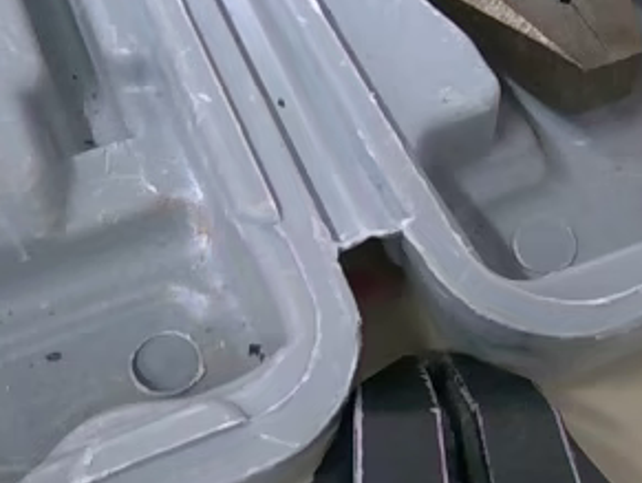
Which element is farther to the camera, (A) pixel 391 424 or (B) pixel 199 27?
(B) pixel 199 27

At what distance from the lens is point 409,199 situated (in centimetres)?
8.9

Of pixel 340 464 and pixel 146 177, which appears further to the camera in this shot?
pixel 146 177

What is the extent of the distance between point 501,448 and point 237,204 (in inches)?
1.43

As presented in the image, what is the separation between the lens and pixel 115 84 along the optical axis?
11.0 centimetres

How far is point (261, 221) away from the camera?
8.9 cm

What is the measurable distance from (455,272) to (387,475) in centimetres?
2.2

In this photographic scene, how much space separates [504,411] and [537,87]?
0.045 metres

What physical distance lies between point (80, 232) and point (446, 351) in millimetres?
43

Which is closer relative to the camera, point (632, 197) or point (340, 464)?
point (340, 464)

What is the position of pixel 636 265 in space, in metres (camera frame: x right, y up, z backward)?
(0.032, -0.002, -0.087)

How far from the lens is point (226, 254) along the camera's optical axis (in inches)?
3.77

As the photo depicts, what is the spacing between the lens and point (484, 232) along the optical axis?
0.101 metres

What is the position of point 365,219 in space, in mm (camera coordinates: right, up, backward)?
(4, 2, -89)

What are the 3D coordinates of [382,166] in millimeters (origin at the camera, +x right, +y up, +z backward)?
(6, 8, -92)

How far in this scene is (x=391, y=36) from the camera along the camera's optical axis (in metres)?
0.107

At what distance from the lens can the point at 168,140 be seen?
105mm

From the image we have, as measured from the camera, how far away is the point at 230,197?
91 mm

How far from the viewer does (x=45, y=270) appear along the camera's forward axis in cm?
9.9
